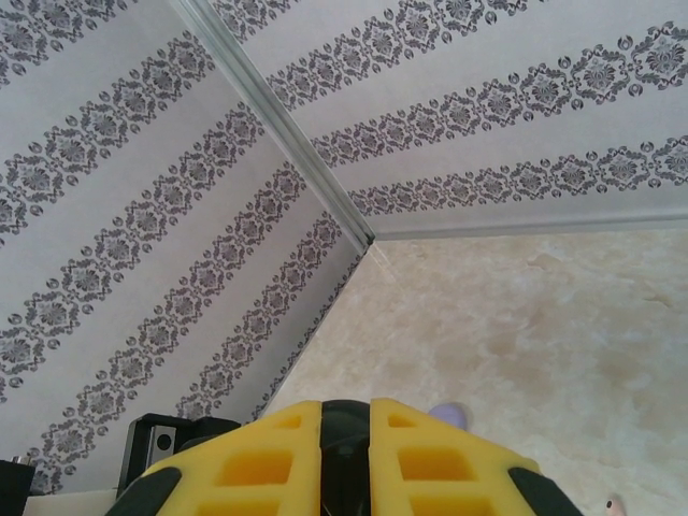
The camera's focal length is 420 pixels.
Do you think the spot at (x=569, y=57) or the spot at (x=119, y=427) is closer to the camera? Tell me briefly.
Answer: The spot at (x=569, y=57) is in front.
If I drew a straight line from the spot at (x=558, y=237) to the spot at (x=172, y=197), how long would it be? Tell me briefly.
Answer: Straight line: 59.5 centimeters.
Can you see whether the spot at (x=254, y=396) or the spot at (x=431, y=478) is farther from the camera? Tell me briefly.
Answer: The spot at (x=254, y=396) sits farther back.
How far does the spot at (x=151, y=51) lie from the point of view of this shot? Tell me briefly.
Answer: The depth is 64.8 centimeters.
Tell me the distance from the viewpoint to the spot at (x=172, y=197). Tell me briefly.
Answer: Depth: 67.5 centimeters.
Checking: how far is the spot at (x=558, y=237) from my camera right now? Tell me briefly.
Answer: The spot at (x=558, y=237) sits about 61.5 centimeters away.
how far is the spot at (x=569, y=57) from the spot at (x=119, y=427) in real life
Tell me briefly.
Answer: roughly 77.3 centimeters
